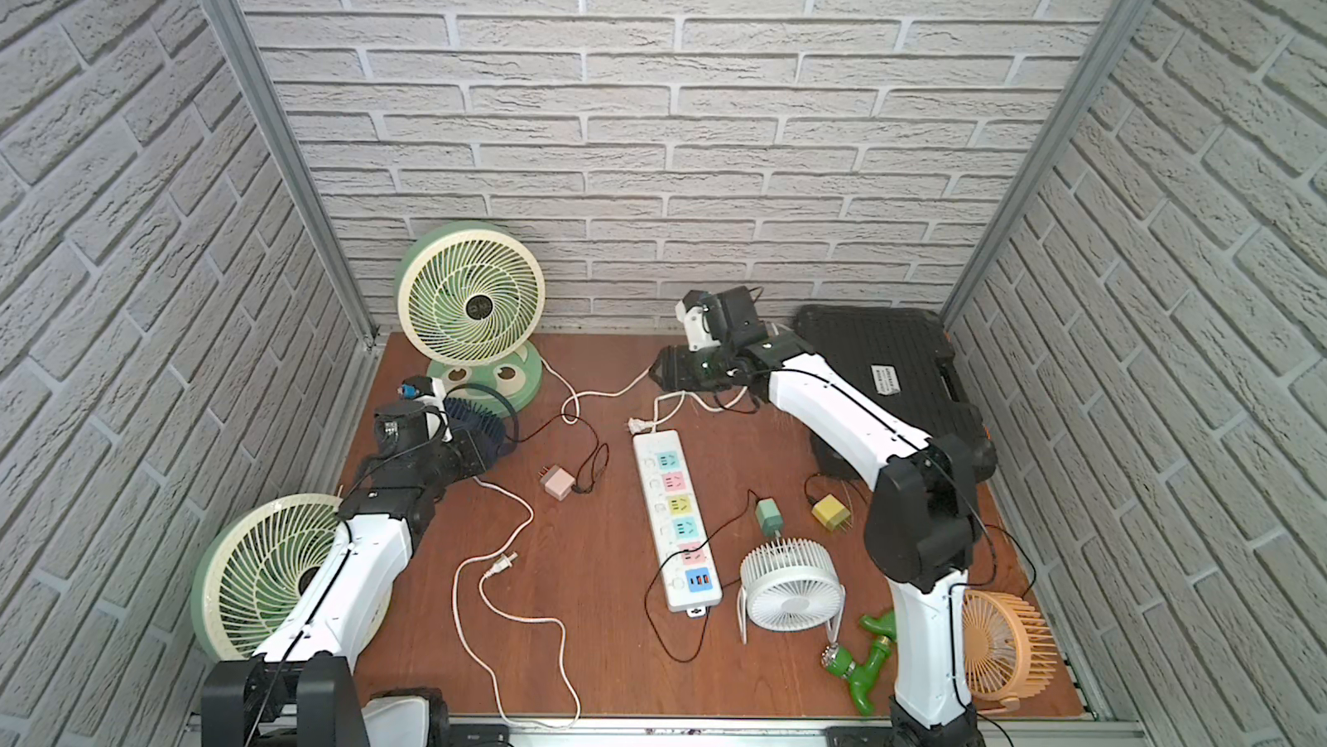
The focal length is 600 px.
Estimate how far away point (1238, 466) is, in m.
0.653
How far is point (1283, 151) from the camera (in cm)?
60.8
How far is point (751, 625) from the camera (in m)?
0.820
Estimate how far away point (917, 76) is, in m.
0.874
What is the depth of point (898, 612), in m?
0.631
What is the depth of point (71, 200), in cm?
59.0
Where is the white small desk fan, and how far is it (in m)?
(788, 585), 0.772 m
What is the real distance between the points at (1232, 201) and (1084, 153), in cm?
26.8
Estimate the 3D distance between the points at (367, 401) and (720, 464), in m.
0.662
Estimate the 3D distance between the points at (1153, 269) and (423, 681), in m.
1.112
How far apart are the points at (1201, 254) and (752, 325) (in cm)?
51.7
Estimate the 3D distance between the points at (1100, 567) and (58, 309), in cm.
129.3
